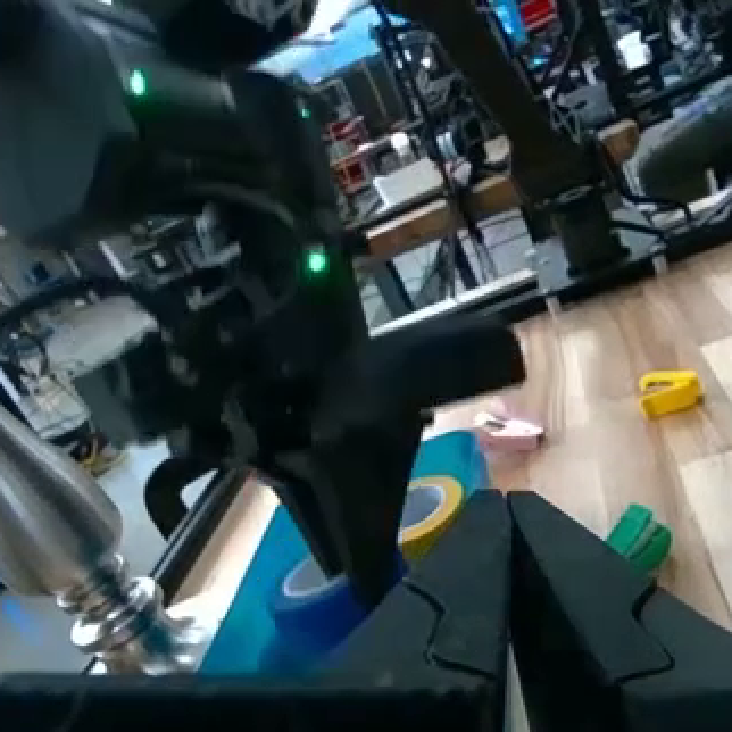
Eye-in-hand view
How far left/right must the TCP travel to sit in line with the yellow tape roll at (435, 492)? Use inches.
Left: 0.6 in.

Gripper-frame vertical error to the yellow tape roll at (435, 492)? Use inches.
Down: 5.1 in.

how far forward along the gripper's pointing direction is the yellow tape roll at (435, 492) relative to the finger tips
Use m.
0.279 m.

